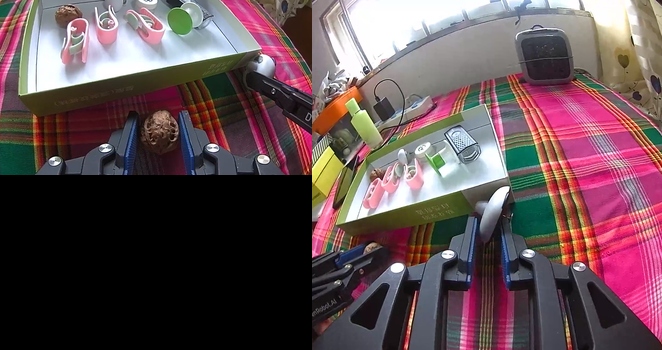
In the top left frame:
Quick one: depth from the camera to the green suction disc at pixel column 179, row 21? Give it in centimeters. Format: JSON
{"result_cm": 18.7}
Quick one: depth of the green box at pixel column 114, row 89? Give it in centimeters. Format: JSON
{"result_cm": 11.6}
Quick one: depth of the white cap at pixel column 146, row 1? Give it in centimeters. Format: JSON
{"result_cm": 19.2}
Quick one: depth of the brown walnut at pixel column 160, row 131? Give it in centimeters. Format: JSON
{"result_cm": 10.3}
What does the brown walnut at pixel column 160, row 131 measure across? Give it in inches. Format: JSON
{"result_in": 1.1}
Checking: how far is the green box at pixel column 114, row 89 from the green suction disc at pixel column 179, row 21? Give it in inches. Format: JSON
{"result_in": 4.5}
